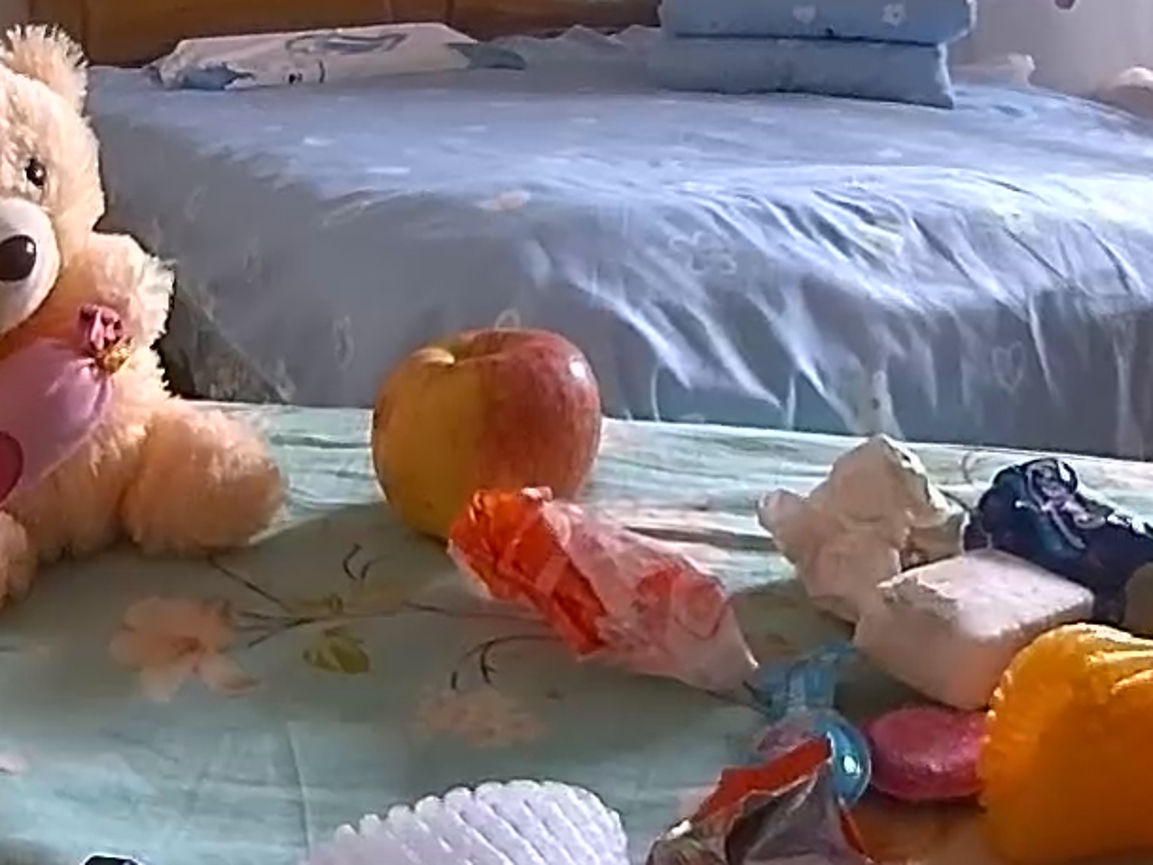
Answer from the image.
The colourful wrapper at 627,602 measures 4.4 centimetres across.
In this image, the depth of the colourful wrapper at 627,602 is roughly 38.3 centimetres.
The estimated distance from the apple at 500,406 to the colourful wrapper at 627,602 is 10.4 centimetres.
